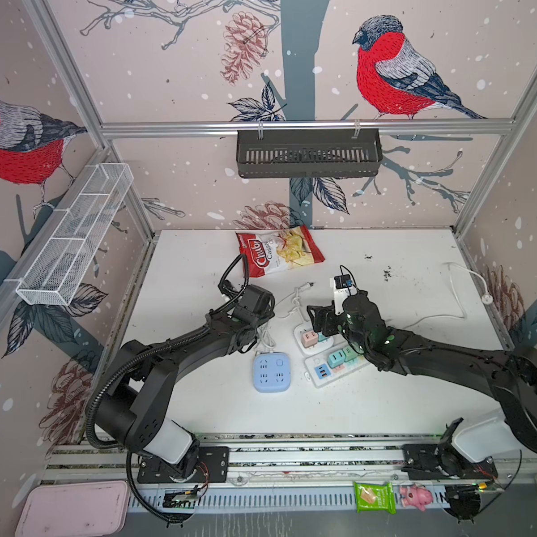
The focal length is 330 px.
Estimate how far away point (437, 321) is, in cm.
97.4
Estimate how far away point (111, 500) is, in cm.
68.8
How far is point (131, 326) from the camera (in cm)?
99.0
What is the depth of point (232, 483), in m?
0.730
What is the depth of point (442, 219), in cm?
123.9
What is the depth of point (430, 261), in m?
1.134
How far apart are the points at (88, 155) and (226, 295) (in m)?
0.594
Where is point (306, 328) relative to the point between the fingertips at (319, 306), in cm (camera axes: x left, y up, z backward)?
2.9, -7.5, -7.7
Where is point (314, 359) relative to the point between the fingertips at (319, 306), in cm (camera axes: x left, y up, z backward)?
1.2, -14.7, -1.7
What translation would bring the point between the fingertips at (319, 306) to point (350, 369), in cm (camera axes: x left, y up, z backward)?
-8.2, -16.9, 0.0
